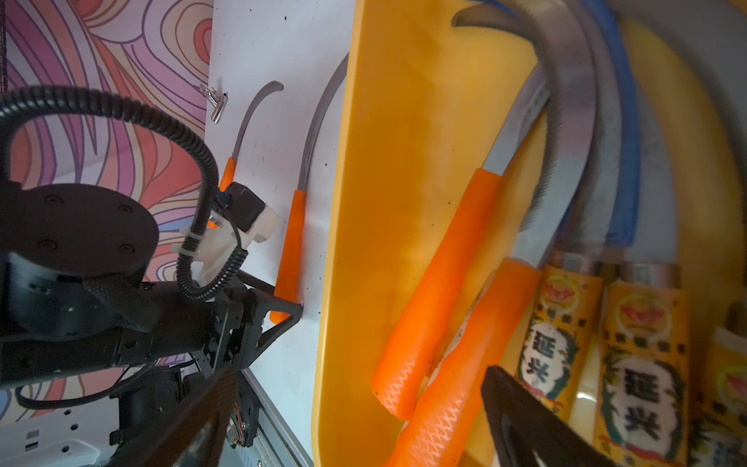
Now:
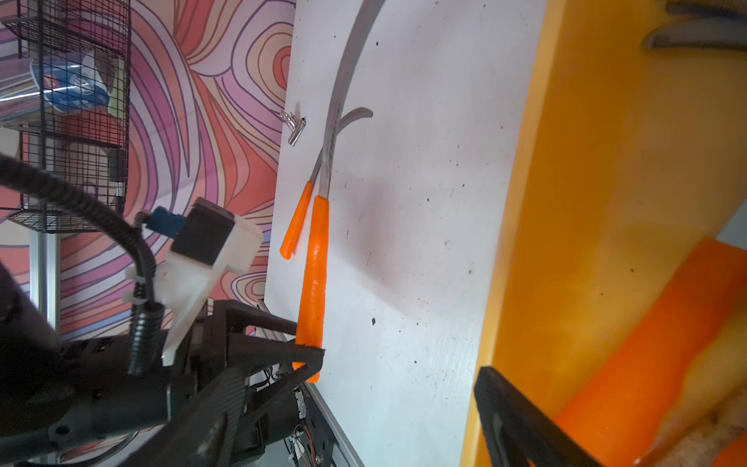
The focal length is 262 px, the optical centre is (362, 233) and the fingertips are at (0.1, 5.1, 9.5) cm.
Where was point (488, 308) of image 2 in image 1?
[330, 228]
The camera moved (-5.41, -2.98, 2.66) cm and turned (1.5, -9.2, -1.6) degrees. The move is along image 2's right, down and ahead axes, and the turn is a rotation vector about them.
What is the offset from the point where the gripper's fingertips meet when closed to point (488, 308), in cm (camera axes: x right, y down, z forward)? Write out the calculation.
In image 1: (330, 228)
Lens distortion: small
Corrected for the turn = (330, 228) rotated by (-1.5, 9.2, 1.6) degrees = (372, 235)
Parallax in x = 372 - 488 = -116 px
Pixels from centre = 372 - 362 = 10 px
Depth = (focal length × move right - pixels from centre × move ahead) / parallax = (262 × (-5.41) - 10 × 2.66) / (-116) = (-1417.42 - 26.6) / (-116) = -1444.02 / (-116) = 12.4 cm
Right of the camera ≈ 6.1 cm
Down from the camera ≈ 3.4 cm
From the fingertips = (right, down, depth) - fingertips = (6.1, 3.4, 12.4) - (0.1, 5.1, 9.5) = (6.0, -1.7, 2.9) cm
Is that point where the fingertips would close? no
